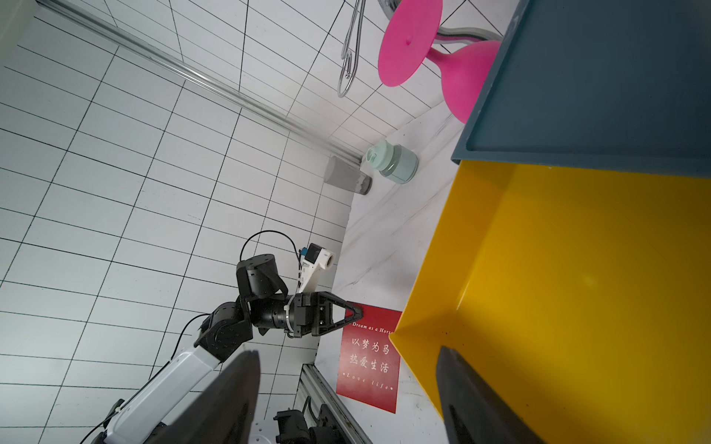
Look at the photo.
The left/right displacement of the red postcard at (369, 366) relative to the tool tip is 3.2 cm to the right.
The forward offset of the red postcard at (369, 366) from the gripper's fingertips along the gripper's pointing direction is 19.8 cm.
